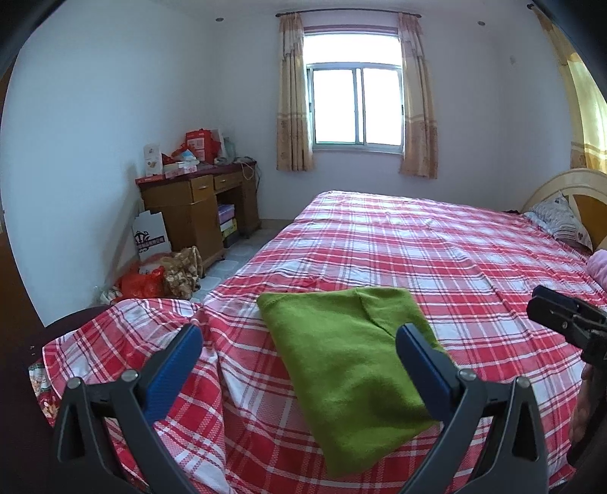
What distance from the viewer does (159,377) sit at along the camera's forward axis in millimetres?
67

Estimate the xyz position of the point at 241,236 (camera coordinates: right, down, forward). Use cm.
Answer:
(-57.1, -23.2, 235.1)

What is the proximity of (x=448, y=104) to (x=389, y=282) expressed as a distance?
7.622 feet

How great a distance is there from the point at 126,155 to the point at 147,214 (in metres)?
0.522

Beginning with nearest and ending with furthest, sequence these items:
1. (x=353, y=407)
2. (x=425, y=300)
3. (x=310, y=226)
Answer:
1. (x=353, y=407)
2. (x=425, y=300)
3. (x=310, y=226)

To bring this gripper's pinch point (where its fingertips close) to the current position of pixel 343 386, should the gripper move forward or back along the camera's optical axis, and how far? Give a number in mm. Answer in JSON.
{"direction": "forward", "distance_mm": 88}

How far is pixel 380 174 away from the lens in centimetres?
211.0

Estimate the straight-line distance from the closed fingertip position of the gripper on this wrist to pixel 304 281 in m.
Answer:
0.350

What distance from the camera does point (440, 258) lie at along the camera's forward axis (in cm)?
57.8

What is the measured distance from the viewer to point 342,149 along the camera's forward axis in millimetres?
2122

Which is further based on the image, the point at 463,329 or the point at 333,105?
the point at 333,105

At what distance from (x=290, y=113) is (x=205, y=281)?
175.2cm

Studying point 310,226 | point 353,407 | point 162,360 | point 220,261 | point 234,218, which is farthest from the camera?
point 234,218

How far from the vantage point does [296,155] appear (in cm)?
215.4

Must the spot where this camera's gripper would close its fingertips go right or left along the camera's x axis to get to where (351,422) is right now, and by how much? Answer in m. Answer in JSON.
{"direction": "right", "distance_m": 0.055}

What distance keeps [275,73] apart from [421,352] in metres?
2.728

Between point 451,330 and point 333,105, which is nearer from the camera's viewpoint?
point 451,330

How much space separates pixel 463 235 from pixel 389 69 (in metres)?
2.088

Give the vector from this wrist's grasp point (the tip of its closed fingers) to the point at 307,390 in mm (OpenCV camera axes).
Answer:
(12, 110, 97)

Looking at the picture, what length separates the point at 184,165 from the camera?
5.015ft

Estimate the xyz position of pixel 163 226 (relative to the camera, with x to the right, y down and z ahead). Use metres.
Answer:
(-1.023, -0.246, 1.570)

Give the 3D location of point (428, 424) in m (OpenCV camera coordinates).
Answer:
(0.146, 0.182, 0.176)

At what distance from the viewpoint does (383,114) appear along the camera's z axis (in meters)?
1.922

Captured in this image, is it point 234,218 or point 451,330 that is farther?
point 234,218

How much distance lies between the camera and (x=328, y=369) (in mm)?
240

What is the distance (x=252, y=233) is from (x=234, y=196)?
46.3cm

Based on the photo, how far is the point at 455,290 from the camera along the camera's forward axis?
0.429 m
